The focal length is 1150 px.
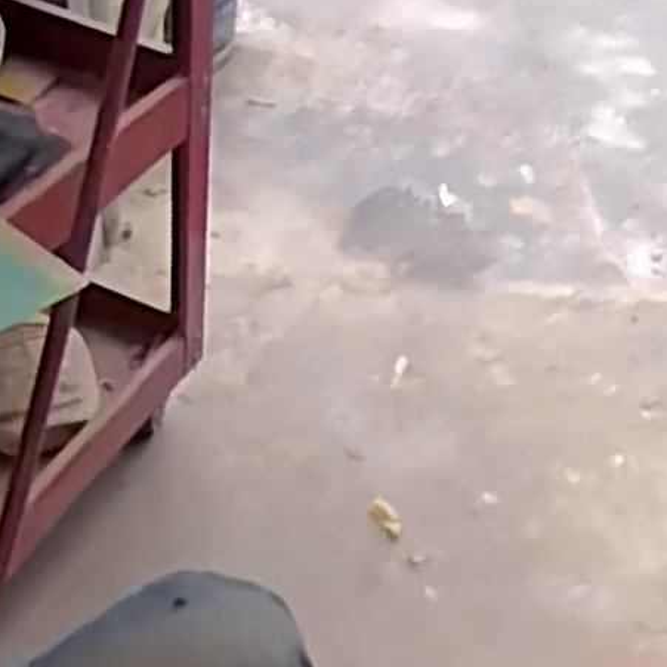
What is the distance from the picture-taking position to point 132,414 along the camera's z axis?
114.5cm

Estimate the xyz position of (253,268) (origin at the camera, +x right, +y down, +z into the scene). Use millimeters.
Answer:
(-108, -88, 1542)

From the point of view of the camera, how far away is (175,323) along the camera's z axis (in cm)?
118.0

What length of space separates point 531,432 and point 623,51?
104.5 centimetres

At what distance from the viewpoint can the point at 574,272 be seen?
5.228 feet

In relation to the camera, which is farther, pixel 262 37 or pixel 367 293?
pixel 262 37

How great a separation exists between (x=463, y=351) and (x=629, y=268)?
1.086ft

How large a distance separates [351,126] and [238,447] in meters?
0.752

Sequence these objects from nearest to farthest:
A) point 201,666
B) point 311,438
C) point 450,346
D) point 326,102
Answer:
point 201,666
point 311,438
point 450,346
point 326,102

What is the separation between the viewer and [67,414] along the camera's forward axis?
1062 mm

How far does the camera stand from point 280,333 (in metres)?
1.415

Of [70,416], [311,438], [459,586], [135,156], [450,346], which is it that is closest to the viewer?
[135,156]

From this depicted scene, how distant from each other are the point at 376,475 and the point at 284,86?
842 millimetres

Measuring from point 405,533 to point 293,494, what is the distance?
0.125 meters

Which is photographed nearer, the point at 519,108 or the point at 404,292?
the point at 404,292

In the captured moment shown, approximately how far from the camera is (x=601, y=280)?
158.1 cm

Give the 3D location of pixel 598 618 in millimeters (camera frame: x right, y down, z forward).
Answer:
(264, 285, 1156)

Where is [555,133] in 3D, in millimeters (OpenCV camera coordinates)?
(367, -331, 1905)

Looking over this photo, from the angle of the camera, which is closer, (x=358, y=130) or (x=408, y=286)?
(x=408, y=286)

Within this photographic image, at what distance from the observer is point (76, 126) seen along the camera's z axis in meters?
0.983

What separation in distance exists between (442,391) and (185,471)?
33.2cm

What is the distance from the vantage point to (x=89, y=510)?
1.216 m

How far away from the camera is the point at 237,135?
5.693ft
